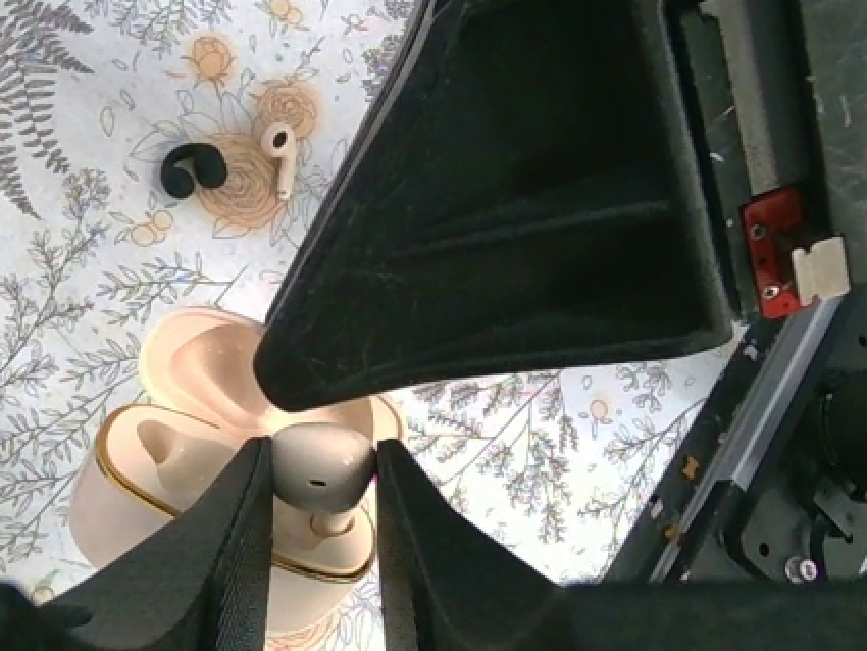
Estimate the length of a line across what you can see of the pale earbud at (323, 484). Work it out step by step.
True span ≈ 2.0 cm
Opposite edges: (323, 423), (323, 535)
Apparent span = 535 - 423 = 112 px
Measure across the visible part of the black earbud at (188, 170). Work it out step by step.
True span ≈ 2.6 cm
Opposite edges: (162, 170), (227, 170)
Apparent span = 227 - 162 = 65 px
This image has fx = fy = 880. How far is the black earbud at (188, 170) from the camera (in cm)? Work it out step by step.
Distance = focal length × true span / apparent span = 880 × 2.6 / 65 = 35.2 cm
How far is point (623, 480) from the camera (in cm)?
40.4
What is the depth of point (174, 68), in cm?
36.9
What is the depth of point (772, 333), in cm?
46.4
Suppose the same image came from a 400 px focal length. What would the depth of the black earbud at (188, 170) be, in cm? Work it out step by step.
Distance = focal length × true span / apparent span = 400 × 2.6 / 65 = 16.0 cm
